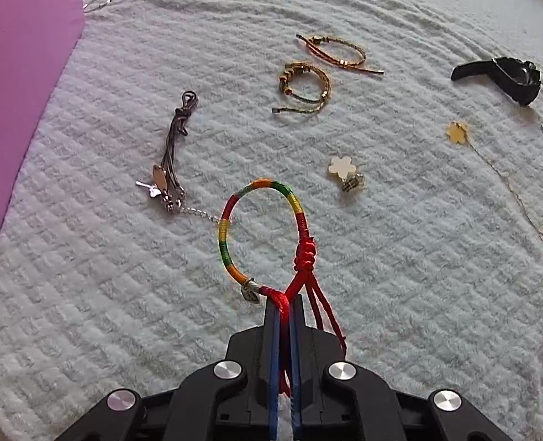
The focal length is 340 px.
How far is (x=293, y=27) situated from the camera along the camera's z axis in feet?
1.094

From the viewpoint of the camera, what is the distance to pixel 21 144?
22.0cm

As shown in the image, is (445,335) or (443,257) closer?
(445,335)

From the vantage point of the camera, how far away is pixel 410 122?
10.61 inches

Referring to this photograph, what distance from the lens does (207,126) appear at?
25.0 cm

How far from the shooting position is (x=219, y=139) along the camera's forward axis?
24.4 centimetres

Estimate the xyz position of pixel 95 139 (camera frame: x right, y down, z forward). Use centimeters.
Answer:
(-14.2, -6.5, 24.2)

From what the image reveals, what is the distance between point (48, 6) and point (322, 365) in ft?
1.126

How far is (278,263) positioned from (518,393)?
19.8 centimetres

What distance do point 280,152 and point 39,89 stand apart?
0.228 meters

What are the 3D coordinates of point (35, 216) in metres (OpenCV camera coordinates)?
(-0.175, -0.003, 0.206)

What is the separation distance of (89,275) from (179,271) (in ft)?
0.202

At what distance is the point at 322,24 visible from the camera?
13.28 inches

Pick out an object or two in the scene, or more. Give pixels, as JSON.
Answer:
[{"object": "dark cord necklace", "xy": [173, 148]}, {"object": "rainbow-wrapped bracelet", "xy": [262, 230]}]

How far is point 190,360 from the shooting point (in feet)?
0.567

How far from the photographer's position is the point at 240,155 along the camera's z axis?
23.9 centimetres

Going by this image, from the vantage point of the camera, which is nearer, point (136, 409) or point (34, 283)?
point (136, 409)
